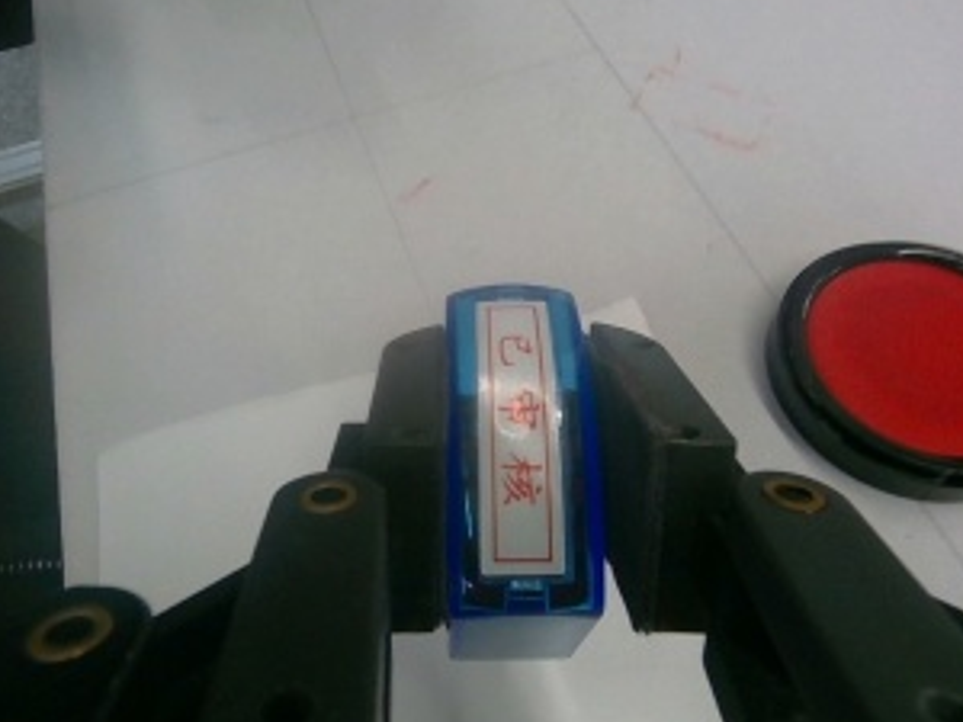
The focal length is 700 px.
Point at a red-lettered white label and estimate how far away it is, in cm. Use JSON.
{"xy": [518, 405], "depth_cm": 8.9}
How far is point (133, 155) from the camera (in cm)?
24.0
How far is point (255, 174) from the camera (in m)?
0.23
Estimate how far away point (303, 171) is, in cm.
23.1
